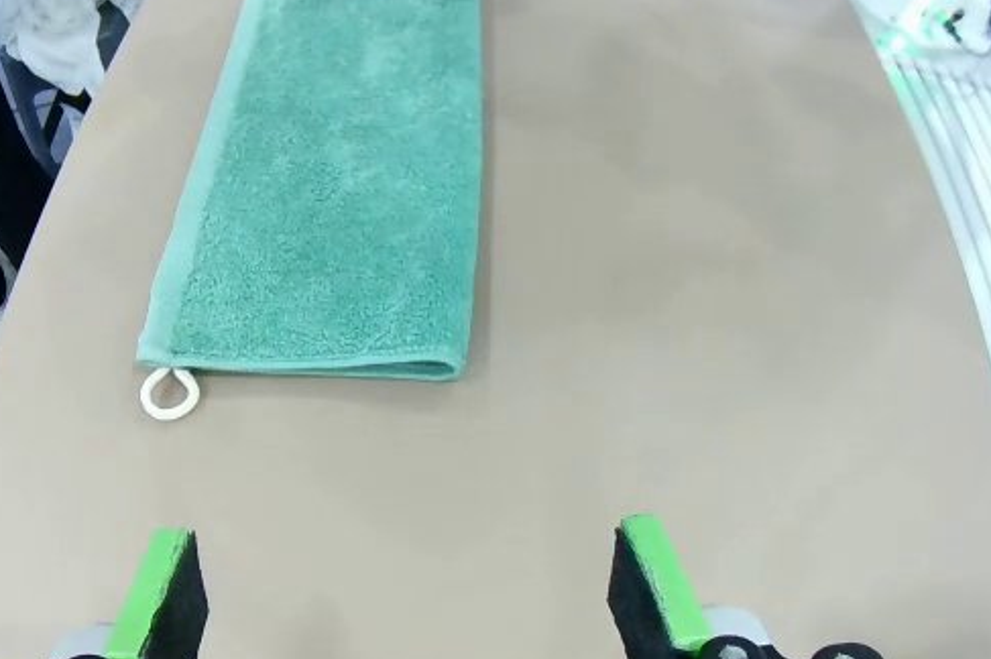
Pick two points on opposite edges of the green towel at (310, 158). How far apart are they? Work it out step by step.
Real size: about 17.6 cm
Opposite edges: (195, 153), (478, 167)
Size in pixels = sqrt((478 - 195)^2 + (167 - 153)^2) = 283 px
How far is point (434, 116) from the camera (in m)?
0.45
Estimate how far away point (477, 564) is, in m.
0.32
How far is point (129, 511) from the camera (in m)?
0.34
